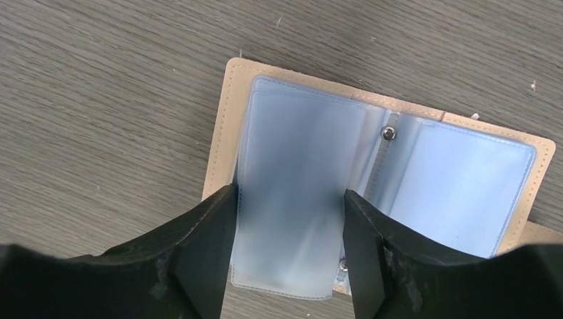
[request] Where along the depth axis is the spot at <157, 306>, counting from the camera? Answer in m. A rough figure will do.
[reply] About 0.07 m.
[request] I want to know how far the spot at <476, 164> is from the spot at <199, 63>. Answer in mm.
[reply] Close to 139 mm.
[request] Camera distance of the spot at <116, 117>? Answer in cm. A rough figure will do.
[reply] Estimated at 16 cm.
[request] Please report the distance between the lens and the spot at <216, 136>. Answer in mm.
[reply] That's 155 mm.
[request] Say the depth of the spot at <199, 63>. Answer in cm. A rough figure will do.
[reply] 15 cm, roughly.
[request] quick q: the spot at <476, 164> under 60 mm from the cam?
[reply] no
